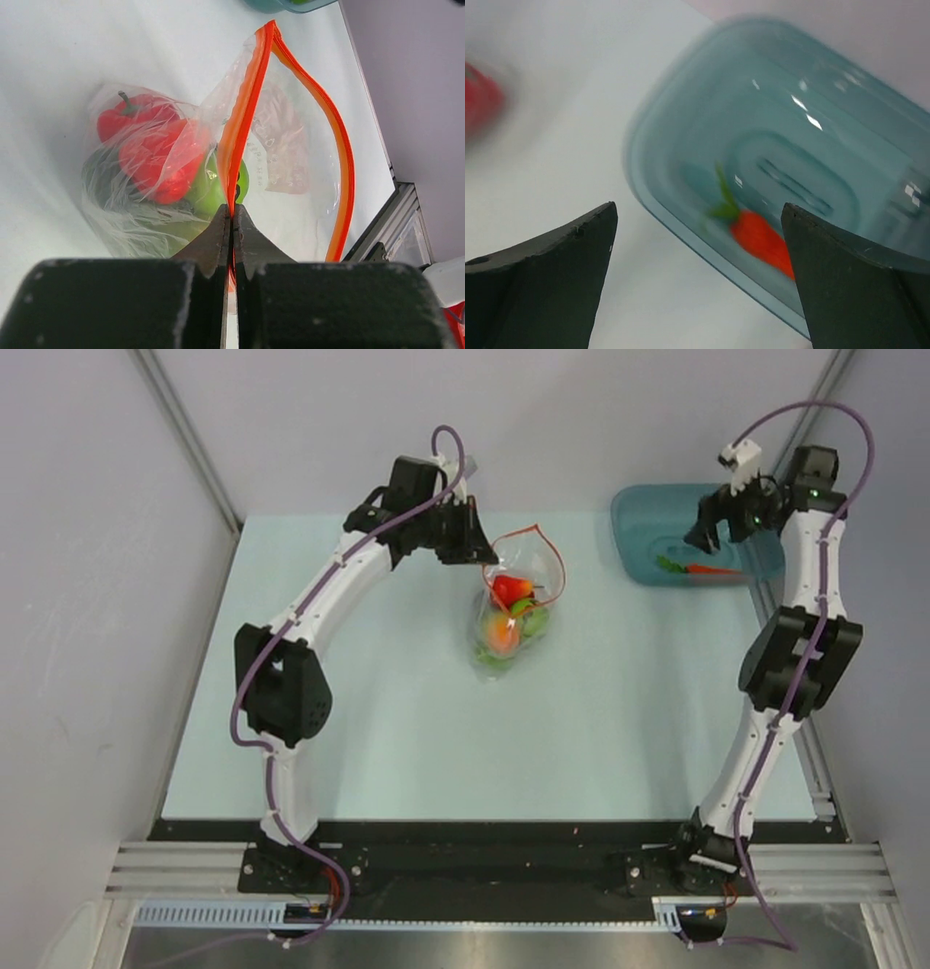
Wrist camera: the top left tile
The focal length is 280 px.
How far does the spot at (x=51, y=131) lie from the point of view of this shot? (Unit: inches)

11.1 in

How far does the spot at (x=299, y=290) lie from the point of view of this shot? (Unit: inches)

1.3 in

How far does the spot at (x=377, y=91) lie from the point of view of this shot? (Unit: inches)

26.4 in

How far does the spot at (x=444, y=232) lie from the point of view of this shot? (Unit: inches)

30.4 in

